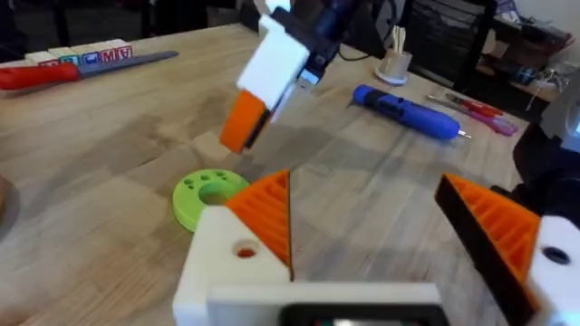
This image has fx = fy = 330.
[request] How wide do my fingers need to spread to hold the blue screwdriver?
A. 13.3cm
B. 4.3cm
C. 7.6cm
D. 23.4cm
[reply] B.
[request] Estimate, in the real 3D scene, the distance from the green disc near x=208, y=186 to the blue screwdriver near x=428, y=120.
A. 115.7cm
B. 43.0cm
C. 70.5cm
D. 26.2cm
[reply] B.
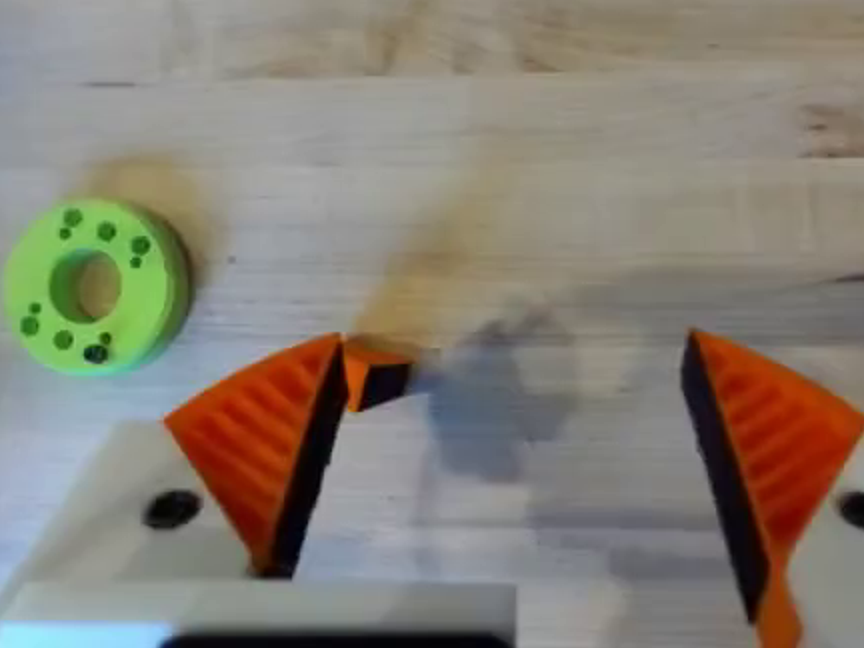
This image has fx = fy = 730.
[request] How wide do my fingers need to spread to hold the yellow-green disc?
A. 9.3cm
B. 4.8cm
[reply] A.
